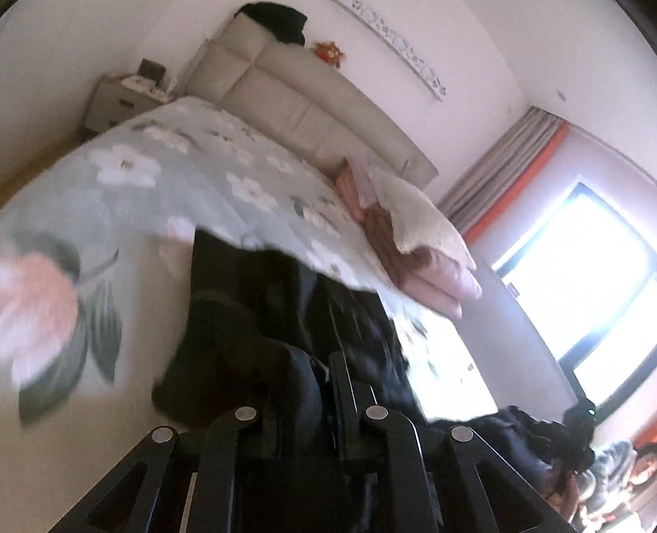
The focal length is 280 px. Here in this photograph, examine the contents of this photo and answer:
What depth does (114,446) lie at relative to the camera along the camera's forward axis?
156 millimetres

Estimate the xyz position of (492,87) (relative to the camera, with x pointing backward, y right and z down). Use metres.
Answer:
(-1.802, 1.519, -1.666)

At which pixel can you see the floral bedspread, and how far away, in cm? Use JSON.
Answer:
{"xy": [95, 231], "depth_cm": 30.3}

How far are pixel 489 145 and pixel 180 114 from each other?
2620 mm

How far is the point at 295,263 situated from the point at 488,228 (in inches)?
90.80

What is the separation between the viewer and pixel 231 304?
0.336 meters

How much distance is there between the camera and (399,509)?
1.59 inches

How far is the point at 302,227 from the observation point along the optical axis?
87.5 centimetres

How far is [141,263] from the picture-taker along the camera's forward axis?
0.338 m

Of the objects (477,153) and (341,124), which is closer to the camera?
(341,124)

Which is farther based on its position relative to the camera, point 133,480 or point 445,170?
point 445,170

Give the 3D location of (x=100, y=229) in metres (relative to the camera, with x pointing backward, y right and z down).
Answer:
(-0.312, -0.343, -0.064)

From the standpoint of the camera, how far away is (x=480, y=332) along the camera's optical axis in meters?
1.883

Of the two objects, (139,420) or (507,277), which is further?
(507,277)

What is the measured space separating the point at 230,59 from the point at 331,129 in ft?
2.727

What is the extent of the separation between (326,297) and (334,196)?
1234 millimetres

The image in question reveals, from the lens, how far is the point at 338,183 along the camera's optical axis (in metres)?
1.822

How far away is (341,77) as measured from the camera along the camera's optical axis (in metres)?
1.540
